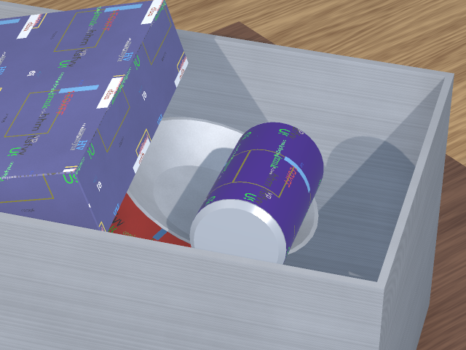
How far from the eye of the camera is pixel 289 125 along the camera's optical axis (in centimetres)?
125.3

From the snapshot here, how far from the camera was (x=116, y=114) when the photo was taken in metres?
1.210

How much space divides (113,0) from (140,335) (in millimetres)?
2305

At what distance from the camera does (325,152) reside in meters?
1.371

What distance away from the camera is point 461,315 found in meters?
1.424

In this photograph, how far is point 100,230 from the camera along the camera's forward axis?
1.175 m

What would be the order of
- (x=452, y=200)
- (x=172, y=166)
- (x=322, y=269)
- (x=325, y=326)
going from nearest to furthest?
(x=325, y=326) < (x=172, y=166) < (x=322, y=269) < (x=452, y=200)

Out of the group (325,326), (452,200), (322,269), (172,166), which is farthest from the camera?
(452,200)

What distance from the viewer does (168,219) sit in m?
1.259

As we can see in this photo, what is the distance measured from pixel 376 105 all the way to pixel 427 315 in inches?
7.61

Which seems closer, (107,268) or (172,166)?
(107,268)

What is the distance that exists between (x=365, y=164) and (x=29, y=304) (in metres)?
0.311

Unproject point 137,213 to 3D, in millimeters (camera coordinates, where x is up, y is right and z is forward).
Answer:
(-28, -70, 1316)

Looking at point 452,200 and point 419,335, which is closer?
point 419,335

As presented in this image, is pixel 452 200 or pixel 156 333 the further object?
pixel 452 200

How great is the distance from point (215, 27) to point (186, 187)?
82.06 inches

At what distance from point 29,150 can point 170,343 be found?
0.159 metres

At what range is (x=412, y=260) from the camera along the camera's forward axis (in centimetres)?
124.2

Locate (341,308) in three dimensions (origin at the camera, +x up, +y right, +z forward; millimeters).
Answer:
(-84, 68, 1119)

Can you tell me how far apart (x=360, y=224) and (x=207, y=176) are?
0.498ft

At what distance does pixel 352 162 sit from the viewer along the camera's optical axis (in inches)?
53.90

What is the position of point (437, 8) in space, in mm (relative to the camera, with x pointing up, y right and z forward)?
(321, 395, 3434)

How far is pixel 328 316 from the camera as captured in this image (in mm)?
1126
